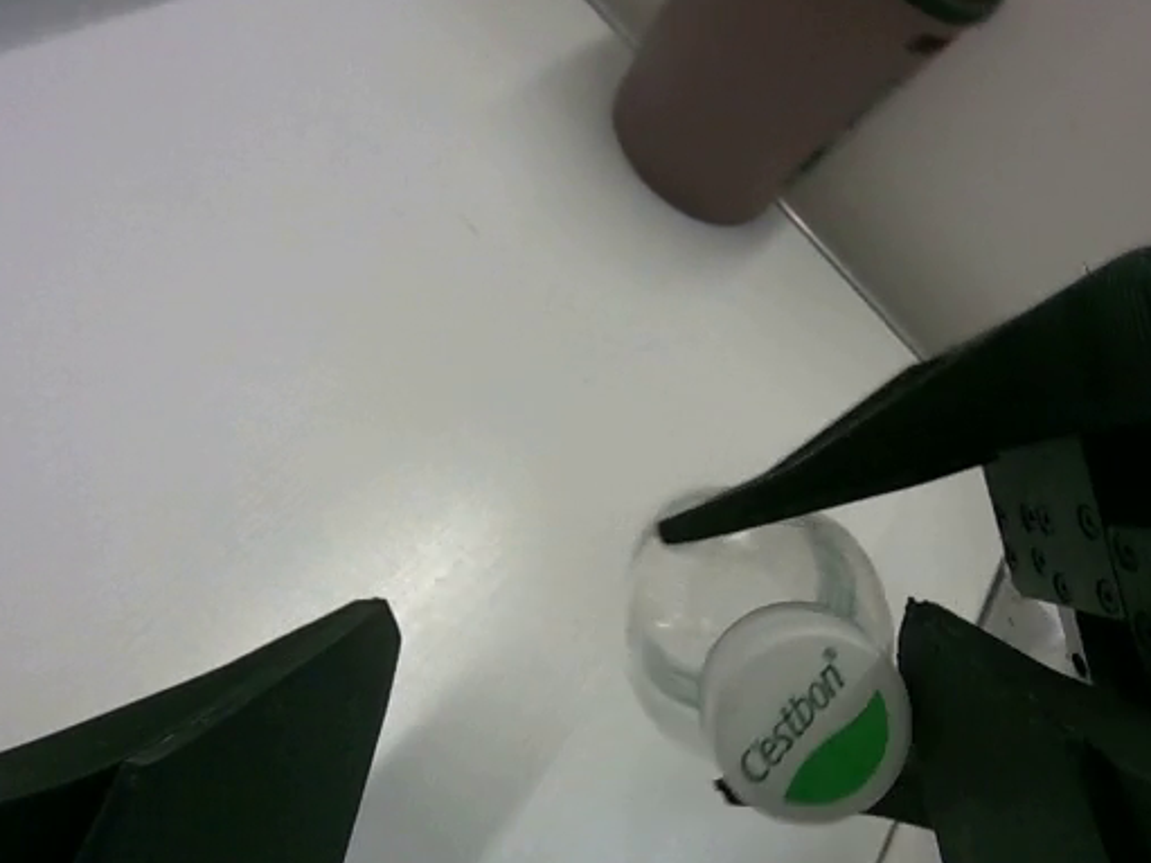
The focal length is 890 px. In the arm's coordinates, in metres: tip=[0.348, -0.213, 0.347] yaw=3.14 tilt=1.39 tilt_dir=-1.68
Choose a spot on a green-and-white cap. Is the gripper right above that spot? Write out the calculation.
Green-and-white cap: at (807, 701)
Going straight down, the gripper lands at: (322, 851)
Error right in the picture ~ 0.019 m
Error up in the picture ~ -0.017 m, ignoring height (the point only appears above the landing spot because of the viewpoint)
Picture right, in the arm's axes = (cos(yaw), sin(yaw)) = (cos(3.14), sin(3.14)) = (-1.000, 0.002)
Picture up, in the arm's axes = (-sin(yaw), cos(yaw)) = (-0.002, -1.000)
Move = error right * picture right + error up * picture up = 0.019 * (-1.000, 0.002) + (-0.017) * (-0.002, -1.000) = (-0.019, 0.017) m
New position = tip + move = (0.348, -0.213) + (-0.019, 0.017) = (0.329, -0.196) m
Length of the move = sqrt((-0.019)**2 + 0.017**2) = 0.025 m
Lined up (within 0.02 m)? 0.025 >= 0.02, so no
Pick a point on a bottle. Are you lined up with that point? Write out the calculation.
Bottle: at (721, 690)
Going straight down, the gripper lands at: (322, 851)
Error right in the picture ~ 0.008 m
Error up in the picture ~ -0.015 m, ignoring height (the point only appears above the landing spot because of the viewpoint)
Picture right, in the arm's axes = (cos(yaw), sin(yaw)) = (cos(3.14), sin(3.14)) = (-1.000, 0.002)
Picture up, in the arm's axes = (-sin(yaw), cos(yaw)) = (-0.002, -1.000)
Move = error right * picture right + error up * picture up = 0.008 * (-1.000, 0.002) + (-0.015) * (-0.002, -1.000) = (-0.008, 0.015) m
New position = tip + move = (0.348, -0.213) + (-0.008, 0.015) = (0.340, -0.198) m
Length of the move = sqrt((-0.008)**2 + 0.015**2) = 0.017 m
Lined up (within 0.02 m)? 0.017 < 0.02, so yes
